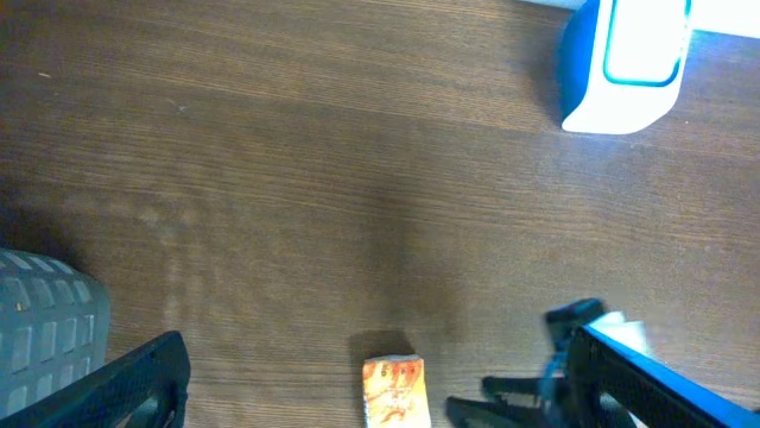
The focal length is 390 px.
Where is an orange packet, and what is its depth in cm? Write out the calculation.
Position in the image: (397, 409)
Edges: (363, 394), (425, 390)
Size in the image = √((425 - 363)² + (394 - 390)²) = 62 px
True size ≈ 5.3 cm
Distance from the camera = focal length · true size / size in the image = 390 · 5.3 / 62 = 33.3 cm
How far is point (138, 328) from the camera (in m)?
0.338
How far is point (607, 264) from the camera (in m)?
0.391
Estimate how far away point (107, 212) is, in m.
0.349
